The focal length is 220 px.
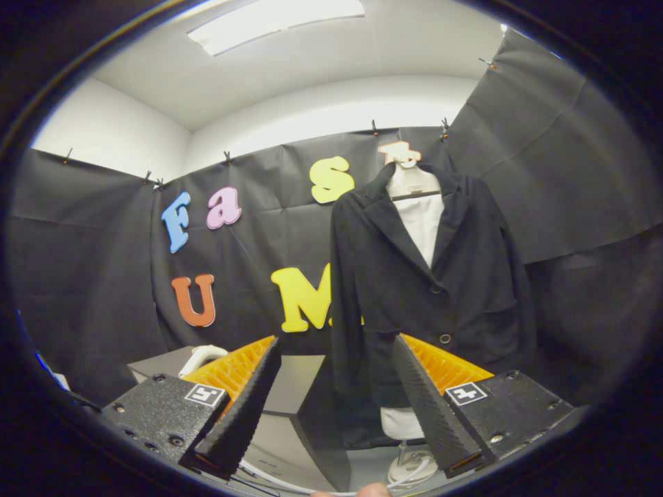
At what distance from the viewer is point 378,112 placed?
3.987 ft

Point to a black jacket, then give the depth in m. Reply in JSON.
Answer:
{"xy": [424, 290], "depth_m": 0.439}

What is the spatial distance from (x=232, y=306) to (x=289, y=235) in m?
0.460

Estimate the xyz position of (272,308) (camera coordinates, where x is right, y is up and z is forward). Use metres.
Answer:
(-0.250, -0.290, 0.883)

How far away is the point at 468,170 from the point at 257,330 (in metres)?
1.213

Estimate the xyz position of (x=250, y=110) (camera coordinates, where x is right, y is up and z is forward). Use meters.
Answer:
(-0.714, 1.368, 1.452)

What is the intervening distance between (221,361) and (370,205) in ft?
1.562

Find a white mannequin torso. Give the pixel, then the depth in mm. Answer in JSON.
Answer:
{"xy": [420, 214], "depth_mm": 480}

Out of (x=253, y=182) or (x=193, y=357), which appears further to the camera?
(x=253, y=182)

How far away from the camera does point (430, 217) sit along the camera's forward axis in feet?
1.548

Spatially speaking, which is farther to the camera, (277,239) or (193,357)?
(277,239)

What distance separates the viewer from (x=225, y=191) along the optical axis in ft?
3.256

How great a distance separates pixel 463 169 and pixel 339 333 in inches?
35.24

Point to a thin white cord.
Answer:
(269, 478)

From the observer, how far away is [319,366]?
1.635 ft

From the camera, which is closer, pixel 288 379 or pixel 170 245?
pixel 288 379

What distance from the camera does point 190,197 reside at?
1.030 m

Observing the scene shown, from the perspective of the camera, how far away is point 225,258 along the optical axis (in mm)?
940

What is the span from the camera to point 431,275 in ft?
1.403

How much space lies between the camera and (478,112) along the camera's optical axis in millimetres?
543
